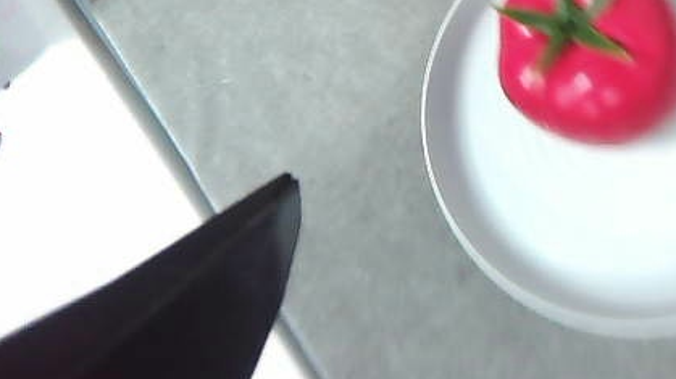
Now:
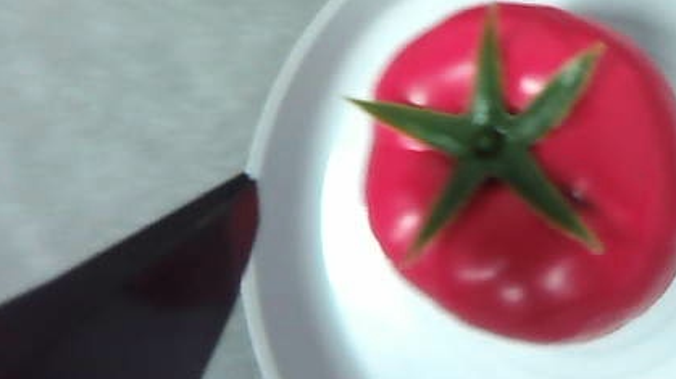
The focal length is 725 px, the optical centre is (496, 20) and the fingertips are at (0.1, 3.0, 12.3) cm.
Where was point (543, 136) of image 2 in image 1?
[598, 17]
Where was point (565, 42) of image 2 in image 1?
out of view
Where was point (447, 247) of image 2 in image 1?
[549, 83]
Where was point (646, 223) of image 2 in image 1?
[658, 57]
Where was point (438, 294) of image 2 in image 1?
[545, 115]
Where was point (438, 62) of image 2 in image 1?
out of view
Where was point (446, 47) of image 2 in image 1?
out of view
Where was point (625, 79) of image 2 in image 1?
out of view
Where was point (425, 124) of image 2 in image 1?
[532, 18]
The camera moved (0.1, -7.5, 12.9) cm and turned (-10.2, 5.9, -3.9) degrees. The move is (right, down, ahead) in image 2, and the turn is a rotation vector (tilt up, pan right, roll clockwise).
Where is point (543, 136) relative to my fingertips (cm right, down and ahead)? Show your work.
In image 1: (598, 17)
Lens distortion: small
With the camera's turn undone = (598, 17) rotated by (10.2, -5.9, 3.9) degrees = (528, -108)
Shift in y = -108 − 136 = -244 px
Pixels from centre = -108 − 20 = -128 px
Depth = (focal length × move down − pixels from centre × move ahead) ÷ shift = (725 × (-7.5) − (-128) × 12.9) ÷ (-244) = (-5437.5 − (-1651.2)) ÷ (-244) = -3786.3 ÷ (-244) = 15.5 cm
Right of the camera = (x − centre x) × depth ÷ focal length = (543 − 496) × 15.5 ÷ 725 = 1.0 cm
Down from the camera = (y − centre y) × depth ÷ focal length = (136 − 20) × 15.5 ÷ 725 = 2.5 cm
From the fingertips = (right, down, depth) − fingertips = (1.0, 2.5, 15.5) − (0.1, 3.0, 12.3) = (0.9, -0.5, 3.2) cm
Between the fingers? no
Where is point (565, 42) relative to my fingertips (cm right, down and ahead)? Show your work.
In image 1: out of view, so can't triangulate
Depth ≈ 16.5 cm
Right of the camera = (x − centre x) × depth ÷ focal length = (565 − 496) × 16.5 ÷ 725 = 1.6 cm
Down from the camera = (y − centre y) × depth ÷ focal length = (42 − 20) × 16.5 ÷ 725 = 0.5 cm
From the fingertips = (right, down, depth) − fingertips = (1.6, 0.5, 16.5) − (0.1, 3.0, 12.3) = (1.5, -2.5, 4.2) cm
Between the fingers? no
